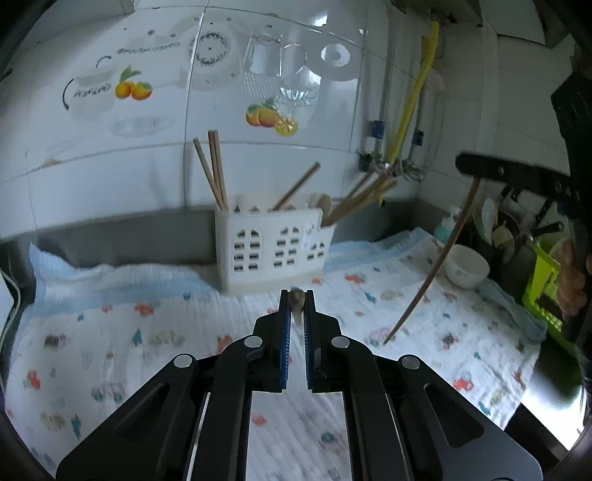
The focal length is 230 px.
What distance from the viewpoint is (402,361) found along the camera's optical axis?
64 millimetres

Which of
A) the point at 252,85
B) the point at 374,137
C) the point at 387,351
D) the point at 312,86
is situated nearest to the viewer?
the point at 387,351

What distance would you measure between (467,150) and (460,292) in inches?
15.32

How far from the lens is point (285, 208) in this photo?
1.226 feet

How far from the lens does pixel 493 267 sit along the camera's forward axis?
16.98 inches

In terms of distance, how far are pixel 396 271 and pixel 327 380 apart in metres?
0.45

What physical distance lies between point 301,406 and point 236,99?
0.43 m

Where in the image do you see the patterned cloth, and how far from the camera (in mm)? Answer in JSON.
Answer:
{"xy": [148, 333], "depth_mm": 240}

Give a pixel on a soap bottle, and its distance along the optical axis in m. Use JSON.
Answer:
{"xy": [446, 222], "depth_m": 0.515}

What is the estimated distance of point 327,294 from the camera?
1.243 feet

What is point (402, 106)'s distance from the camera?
471mm

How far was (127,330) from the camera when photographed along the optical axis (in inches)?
9.08

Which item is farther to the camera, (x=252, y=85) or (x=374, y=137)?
(x=374, y=137)

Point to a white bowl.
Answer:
[466,266]

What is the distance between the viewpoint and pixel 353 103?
0.41 metres

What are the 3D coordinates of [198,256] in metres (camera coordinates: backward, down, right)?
(-0.383, 0.030, -0.179)

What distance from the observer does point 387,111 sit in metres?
0.46

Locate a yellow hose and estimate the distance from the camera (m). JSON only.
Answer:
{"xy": [411, 107], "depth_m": 0.410}

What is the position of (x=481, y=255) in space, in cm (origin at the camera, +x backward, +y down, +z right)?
(-45.7, 4.3, 48.4)

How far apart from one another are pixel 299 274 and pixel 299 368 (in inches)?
6.73

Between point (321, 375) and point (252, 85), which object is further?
point (252, 85)

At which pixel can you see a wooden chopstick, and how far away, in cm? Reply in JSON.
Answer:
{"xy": [297, 305], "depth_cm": 11.6}

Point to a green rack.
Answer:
(544, 281)
